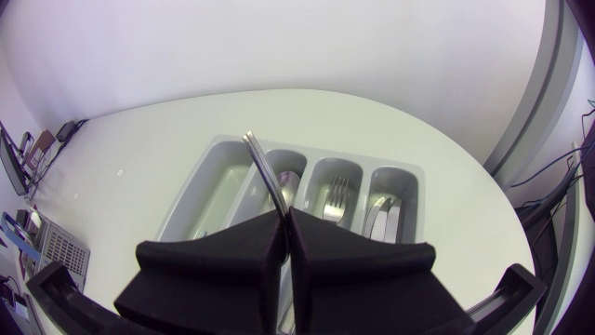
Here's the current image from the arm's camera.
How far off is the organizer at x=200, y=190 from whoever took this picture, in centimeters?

approximately 27.4 cm

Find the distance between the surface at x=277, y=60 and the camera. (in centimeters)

approximately 42.6 cm

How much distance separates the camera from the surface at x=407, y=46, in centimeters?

approximately 33.3 cm

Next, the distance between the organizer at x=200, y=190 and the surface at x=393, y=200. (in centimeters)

approximately 25.9 cm

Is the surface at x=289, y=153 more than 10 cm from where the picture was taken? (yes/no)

yes

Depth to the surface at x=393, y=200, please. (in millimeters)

approximately 243 mm

